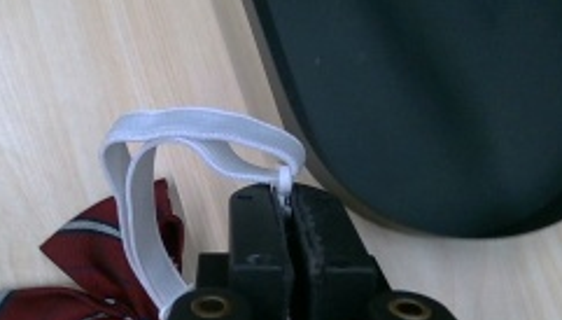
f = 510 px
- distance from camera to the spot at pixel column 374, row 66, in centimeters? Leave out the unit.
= 23.8
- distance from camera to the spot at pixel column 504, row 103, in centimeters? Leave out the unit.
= 24.3
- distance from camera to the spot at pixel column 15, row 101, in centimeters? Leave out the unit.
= 21.7
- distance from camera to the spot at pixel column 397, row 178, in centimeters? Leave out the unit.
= 23.1
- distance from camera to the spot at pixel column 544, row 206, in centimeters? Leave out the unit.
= 23.7
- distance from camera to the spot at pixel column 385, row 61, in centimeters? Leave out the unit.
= 23.9
